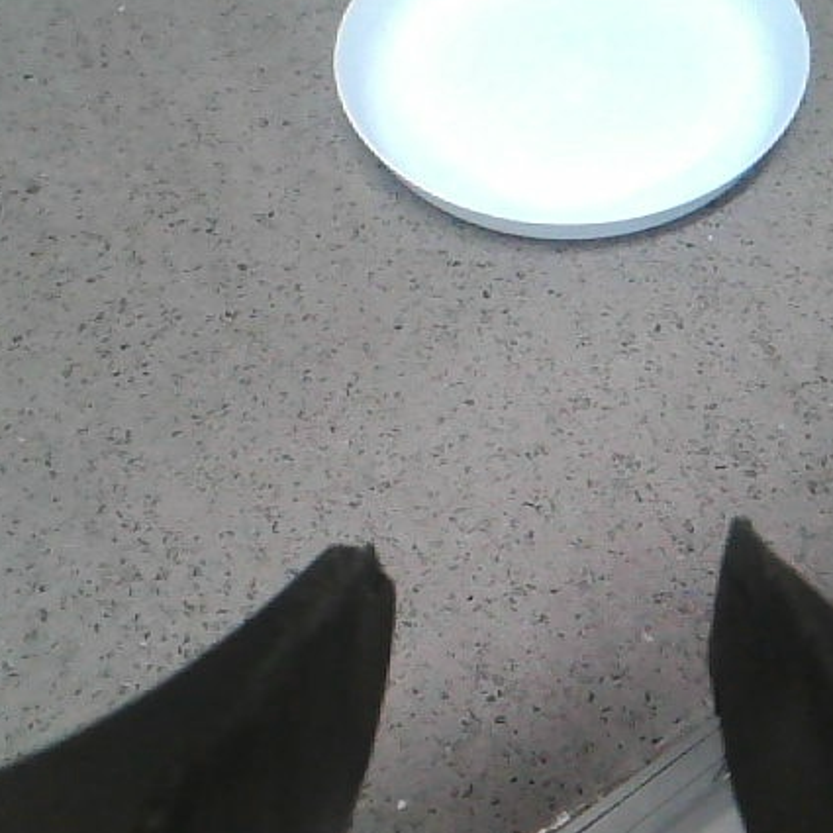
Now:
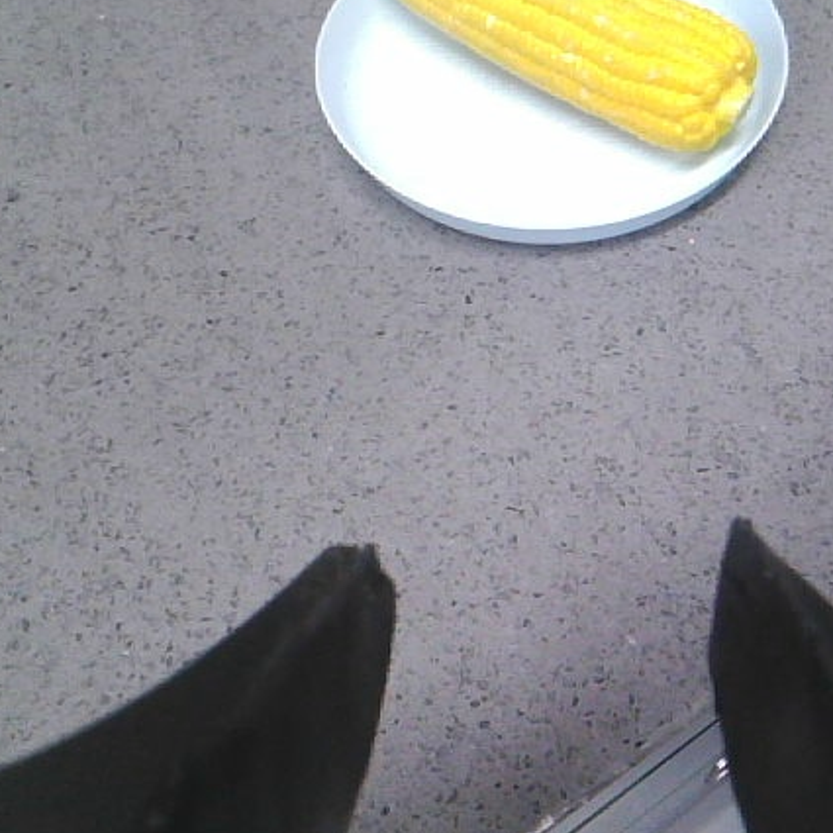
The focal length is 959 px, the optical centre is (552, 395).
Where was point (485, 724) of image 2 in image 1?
[500, 719]
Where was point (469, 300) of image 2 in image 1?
[486, 295]
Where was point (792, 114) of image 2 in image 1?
[813, 111]
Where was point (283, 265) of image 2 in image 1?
[301, 258]
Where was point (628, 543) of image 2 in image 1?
[644, 540]
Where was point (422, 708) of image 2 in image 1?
[438, 702]
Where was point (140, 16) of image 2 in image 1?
[159, 8]
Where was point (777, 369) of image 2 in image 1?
[795, 367]
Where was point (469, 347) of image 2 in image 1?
[486, 342]
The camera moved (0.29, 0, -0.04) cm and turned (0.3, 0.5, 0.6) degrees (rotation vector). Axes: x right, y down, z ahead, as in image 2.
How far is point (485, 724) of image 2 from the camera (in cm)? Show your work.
Match in image 1: (500, 719)
Lens distortion: small
Without the rotation = (500, 719) rotated by (-0.3, -0.5, -0.6) degrees = (495, 725)
Parallax in x = 495 - 485 = 10 px
Pixels from centre = 495 - 552 = -57 px
Depth = (focal length * move right - pixels from centre * move ahead) / parallax = (959 * 0.29 - (-57) * (-0.04)) / 10 = (278.11 - 2.28) / 10 = 275.83 / 10 = 27.6 cm
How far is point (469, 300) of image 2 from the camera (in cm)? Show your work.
Match in image 1: (486, 295)
Lens distortion: small
Without the rotation = (486, 295) rotated by (-0.3, -0.5, -0.6) degrees = (477, 301)
Parallax in x = 477 - 469 = 8 px, too small to triangulate
Depth by eye: about 33.9 cm
